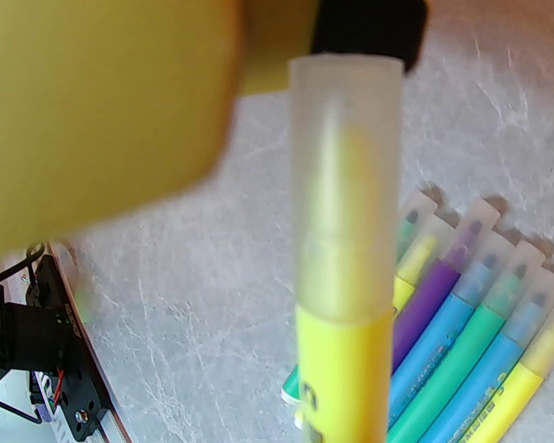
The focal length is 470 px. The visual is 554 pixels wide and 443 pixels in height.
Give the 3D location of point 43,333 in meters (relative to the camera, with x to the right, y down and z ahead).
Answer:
(-0.212, 0.096, 0.366)

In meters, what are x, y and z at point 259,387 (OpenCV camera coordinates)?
(-0.012, 0.099, 0.266)

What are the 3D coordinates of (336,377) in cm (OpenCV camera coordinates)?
(0.8, 2.2, 6.4)

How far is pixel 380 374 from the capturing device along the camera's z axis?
0.215 ft

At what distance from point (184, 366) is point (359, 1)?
0.281m

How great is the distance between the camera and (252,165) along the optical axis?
314 mm

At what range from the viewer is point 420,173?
24.1 centimetres

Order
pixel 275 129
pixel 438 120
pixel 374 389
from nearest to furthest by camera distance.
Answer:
pixel 374 389, pixel 438 120, pixel 275 129

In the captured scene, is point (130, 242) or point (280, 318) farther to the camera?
point (130, 242)

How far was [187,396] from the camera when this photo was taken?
29.7 cm

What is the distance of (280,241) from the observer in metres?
0.284

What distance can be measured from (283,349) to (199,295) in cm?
7.8

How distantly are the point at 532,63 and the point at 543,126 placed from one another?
0.041 metres

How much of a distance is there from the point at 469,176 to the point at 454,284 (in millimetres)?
58

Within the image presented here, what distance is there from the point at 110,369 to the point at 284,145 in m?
0.230

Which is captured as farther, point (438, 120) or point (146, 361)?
point (146, 361)

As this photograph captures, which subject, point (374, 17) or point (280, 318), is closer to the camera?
point (374, 17)

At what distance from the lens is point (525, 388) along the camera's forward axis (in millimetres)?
172

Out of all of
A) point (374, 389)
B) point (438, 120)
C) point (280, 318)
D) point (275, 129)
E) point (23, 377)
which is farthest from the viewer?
point (23, 377)

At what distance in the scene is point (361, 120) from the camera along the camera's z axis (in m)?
0.054

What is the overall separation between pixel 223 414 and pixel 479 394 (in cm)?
16.3

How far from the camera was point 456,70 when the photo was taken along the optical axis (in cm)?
24.4

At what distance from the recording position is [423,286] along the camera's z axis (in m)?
0.214
